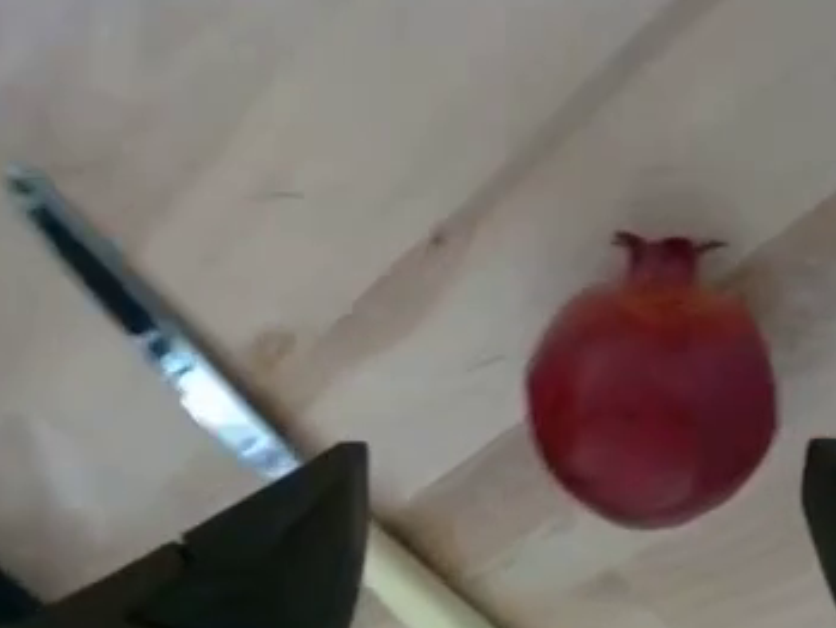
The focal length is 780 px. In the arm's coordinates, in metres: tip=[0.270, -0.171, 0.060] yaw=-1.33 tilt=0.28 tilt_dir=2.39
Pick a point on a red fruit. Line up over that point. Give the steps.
Red fruit: at (652, 387)
Spot straight below the gripper: (616, 336)
Gap right in the picture ≈ 0.006 m
Gap up in the picture ≈ -0.008 m
Picture right, in the arm's axes = (cos(yaw), sin(yaw)) = (cos(-1.33), sin(-1.33)) = (0.238, -0.971)
Picture up, in the arm's axes = (-sin(yaw), cos(yaw)) = (0.971, 0.238)
Move = gap right × picture right + gap up × picture up = 0.006 × (0.238, -0.971) + (-0.008) × (0.971, 0.238) = (-0.006, -0.008) m
New position = tip + move = (0.270, -0.171) + (-0.006, -0.008) = (0.264, -0.179) m
Distance to move = √((-0.006)² + (-0.008)²) = 0.010 m
Lined up before the move (within 0.02 m)? 0.010 < 0.02, so yes
